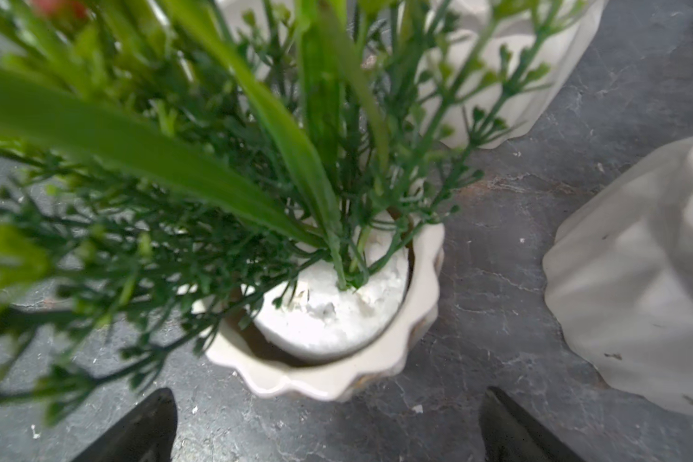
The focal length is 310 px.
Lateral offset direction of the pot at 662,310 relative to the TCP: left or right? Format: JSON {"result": "right"}
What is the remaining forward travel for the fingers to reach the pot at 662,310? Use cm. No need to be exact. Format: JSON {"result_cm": 1}
